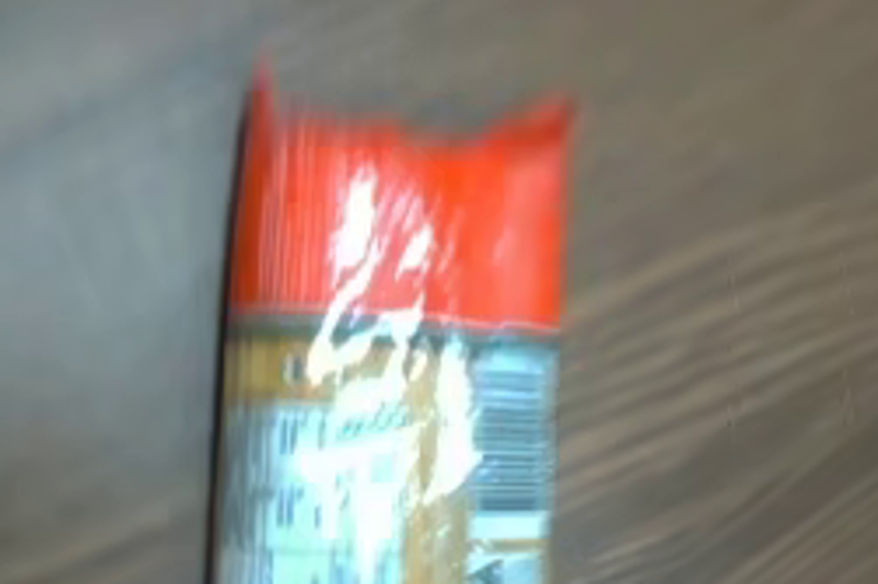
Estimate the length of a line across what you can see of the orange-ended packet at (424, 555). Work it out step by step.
Physical size: about 7.7 cm
Edges: (217, 547), (545, 561)
Size in pixels = sqrt((545 - 217)^2 + (561 - 547)^2) = 328 px
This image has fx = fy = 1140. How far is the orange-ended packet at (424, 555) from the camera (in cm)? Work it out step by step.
Distance from the camera = focal length * physical size / size in pixels = 1140 * 7.7 / 328 = 26.8 cm
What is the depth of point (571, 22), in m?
0.33
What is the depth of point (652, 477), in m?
0.32
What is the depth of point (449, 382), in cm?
26.6
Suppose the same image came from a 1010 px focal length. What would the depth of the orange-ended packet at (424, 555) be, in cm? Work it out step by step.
Distance from the camera = focal length * physical size / size in pixels = 1010 * 7.7 / 328 = 23.7 cm
